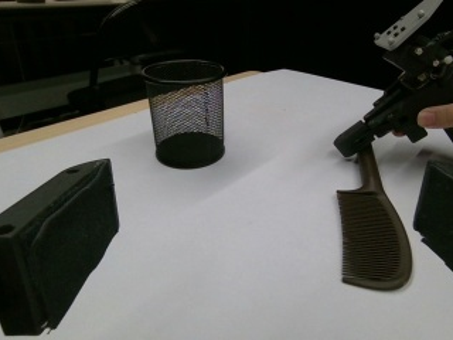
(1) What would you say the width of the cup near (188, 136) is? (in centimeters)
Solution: 7.6
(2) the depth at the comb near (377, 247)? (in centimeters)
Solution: 24.3
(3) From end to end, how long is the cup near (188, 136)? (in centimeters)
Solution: 12.4
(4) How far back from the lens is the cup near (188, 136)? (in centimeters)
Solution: 32.4
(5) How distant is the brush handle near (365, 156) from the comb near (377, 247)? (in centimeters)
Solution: 12.9
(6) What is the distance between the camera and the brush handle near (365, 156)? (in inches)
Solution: 13.5
